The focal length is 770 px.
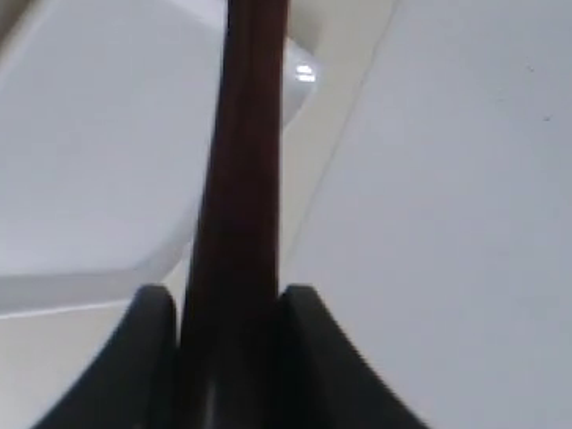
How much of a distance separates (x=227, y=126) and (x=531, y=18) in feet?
1.290

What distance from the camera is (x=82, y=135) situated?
342mm

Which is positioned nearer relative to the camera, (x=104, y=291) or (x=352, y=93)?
(x=104, y=291)

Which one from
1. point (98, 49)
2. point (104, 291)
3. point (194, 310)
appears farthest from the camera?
point (104, 291)

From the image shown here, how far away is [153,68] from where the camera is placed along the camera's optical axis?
13.66 inches

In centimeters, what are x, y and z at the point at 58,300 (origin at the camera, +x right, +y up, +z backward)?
(-12.5, -4.8, -42.7)

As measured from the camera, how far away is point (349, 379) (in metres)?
0.091

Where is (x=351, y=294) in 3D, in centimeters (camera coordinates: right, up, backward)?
(5.7, -7.0, -70.0)

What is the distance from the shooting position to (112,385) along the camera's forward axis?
88 millimetres

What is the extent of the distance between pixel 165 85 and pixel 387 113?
24.2cm

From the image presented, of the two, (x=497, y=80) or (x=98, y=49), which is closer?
(x=98, y=49)

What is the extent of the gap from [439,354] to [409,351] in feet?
0.104

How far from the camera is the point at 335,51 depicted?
0.497m

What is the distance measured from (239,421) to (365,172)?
0.514 metres

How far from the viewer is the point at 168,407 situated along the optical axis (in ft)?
0.324

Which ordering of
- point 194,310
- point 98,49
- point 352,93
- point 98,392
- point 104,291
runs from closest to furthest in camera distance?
point 98,392 → point 194,310 → point 98,49 → point 104,291 → point 352,93

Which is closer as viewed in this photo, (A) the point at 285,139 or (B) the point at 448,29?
(B) the point at 448,29

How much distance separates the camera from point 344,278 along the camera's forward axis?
696mm

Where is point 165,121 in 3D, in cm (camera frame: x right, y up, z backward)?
(-6.1, 4.7, -38.9)

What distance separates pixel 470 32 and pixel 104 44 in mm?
265

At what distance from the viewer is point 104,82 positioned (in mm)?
326

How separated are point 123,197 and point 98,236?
0.028 metres

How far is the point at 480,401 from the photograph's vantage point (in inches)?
25.38
